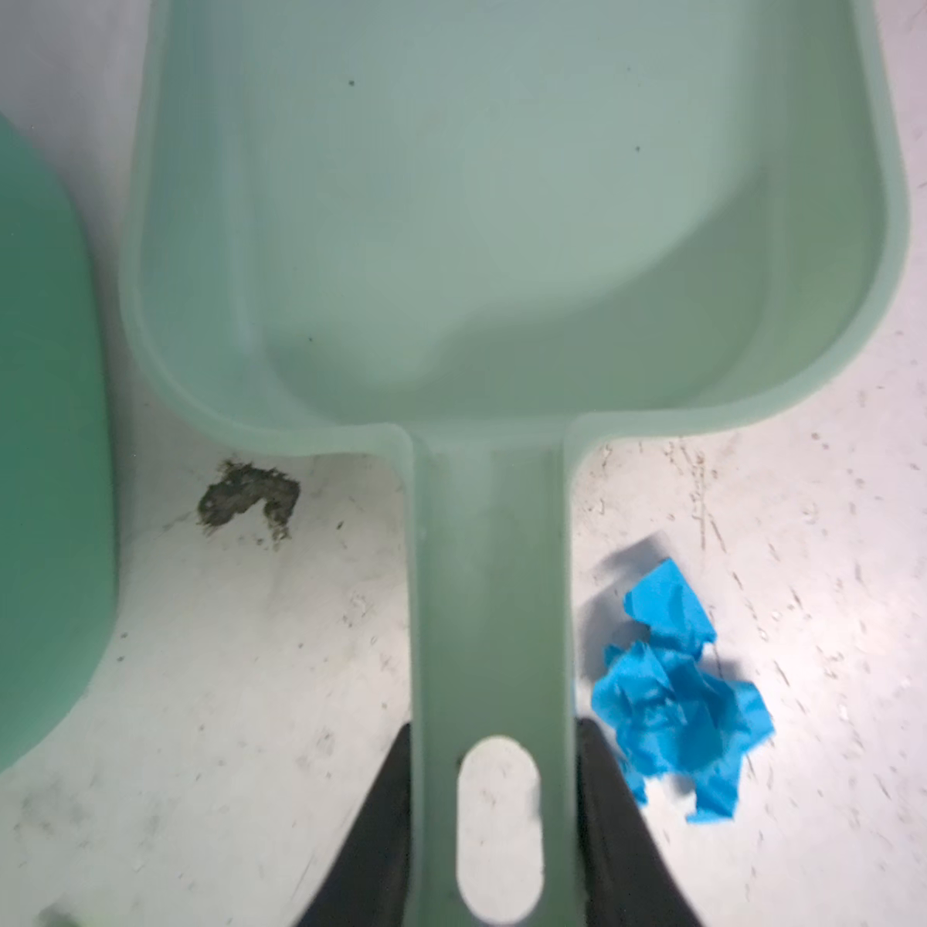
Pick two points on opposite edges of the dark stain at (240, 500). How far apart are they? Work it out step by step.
True span ≈ 2.7 cm
Edges: (205, 493), (293, 511)
Span in the image = √((293 − 205)² + (511 − 493)²) = 90 px
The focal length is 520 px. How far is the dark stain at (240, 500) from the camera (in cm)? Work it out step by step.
Distance from the camera = focal length × true span ÷ span in the image = 520 × 2.7 ÷ 90 = 15.6 cm
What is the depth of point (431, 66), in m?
0.139
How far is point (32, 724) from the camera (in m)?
0.142
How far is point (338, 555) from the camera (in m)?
0.156
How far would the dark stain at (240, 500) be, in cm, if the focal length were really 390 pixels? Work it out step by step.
Distance from the camera = focal length × true span ÷ span in the image = 390 × 2.7 ÷ 90 = 11.7 cm
